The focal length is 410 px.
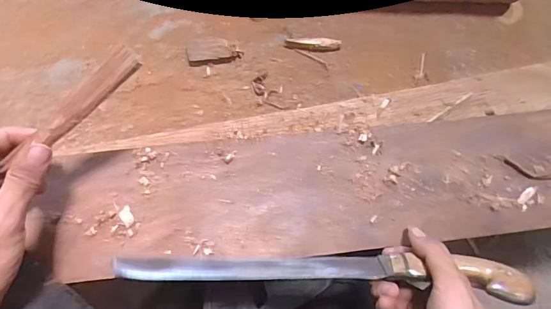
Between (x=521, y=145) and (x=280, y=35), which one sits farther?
(x=280, y=35)

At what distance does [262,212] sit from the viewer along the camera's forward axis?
1.234ft

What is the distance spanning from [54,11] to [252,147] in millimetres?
406

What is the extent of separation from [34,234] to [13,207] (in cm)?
9.8

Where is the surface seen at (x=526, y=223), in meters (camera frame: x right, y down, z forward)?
(0.239, 0.066, 0.391)

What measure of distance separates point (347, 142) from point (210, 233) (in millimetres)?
153

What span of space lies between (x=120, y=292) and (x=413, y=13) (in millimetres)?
587

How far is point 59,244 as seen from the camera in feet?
1.198

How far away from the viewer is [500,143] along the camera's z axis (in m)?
0.398

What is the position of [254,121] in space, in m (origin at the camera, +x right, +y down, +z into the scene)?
(-0.023, -0.037, 0.456)

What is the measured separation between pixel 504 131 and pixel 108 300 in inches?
21.46

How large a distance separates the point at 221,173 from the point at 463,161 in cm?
23.1

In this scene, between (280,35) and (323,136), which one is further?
(280,35)

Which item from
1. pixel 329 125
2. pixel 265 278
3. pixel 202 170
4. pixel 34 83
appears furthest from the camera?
pixel 34 83

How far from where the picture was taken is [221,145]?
38.0 cm

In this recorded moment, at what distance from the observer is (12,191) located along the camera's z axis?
287 millimetres

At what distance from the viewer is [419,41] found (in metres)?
0.607

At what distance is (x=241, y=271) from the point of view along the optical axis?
0.344 m

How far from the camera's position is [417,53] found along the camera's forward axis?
608 mm

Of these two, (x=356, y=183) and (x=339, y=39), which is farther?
(x=339, y=39)

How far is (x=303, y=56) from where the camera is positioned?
1.957 feet

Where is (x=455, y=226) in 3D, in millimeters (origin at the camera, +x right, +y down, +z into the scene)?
(168, 68, 384)

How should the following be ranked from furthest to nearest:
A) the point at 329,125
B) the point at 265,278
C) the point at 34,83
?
the point at 34,83 > the point at 329,125 > the point at 265,278
